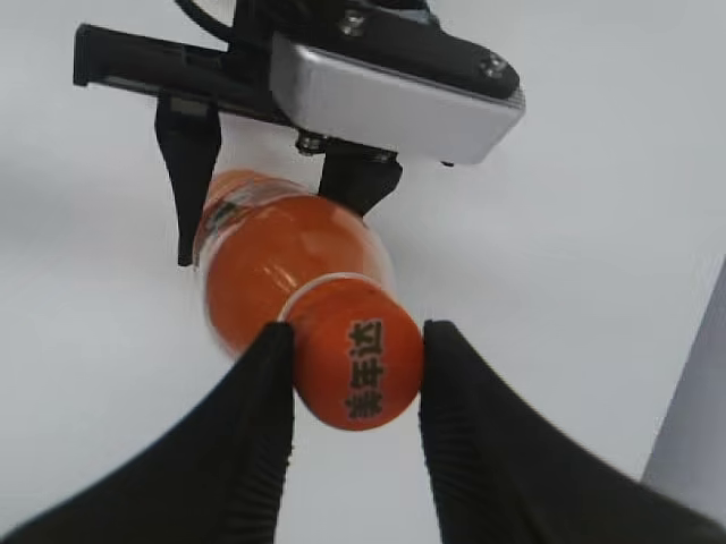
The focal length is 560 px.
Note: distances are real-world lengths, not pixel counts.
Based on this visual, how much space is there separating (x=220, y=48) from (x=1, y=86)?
0.368 ft

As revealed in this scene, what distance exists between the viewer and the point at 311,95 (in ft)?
0.469

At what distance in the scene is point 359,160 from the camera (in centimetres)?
23.9

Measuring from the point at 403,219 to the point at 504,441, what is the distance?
0.965 feet

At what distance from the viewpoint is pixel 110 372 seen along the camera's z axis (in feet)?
1.083

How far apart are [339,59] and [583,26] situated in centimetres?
30.1

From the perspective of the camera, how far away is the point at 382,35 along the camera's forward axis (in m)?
0.146

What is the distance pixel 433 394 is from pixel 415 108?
0.266 feet

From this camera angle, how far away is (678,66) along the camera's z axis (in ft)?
1.326

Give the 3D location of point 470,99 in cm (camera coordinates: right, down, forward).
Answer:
(2.9, -4.2, 15.4)

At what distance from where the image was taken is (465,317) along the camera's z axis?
15.52 inches

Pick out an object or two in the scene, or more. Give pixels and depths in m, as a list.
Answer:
- orange cap (357, 363): 0.109 m

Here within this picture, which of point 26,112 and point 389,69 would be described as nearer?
point 389,69

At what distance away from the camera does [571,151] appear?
1.288 ft

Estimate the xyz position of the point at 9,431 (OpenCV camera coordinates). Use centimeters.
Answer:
(-20.3, 10.3, 32.0)

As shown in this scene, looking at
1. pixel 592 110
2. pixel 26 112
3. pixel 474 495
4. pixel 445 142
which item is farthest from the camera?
pixel 592 110

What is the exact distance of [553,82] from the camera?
378 millimetres

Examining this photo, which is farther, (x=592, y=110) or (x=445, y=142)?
(x=592, y=110)
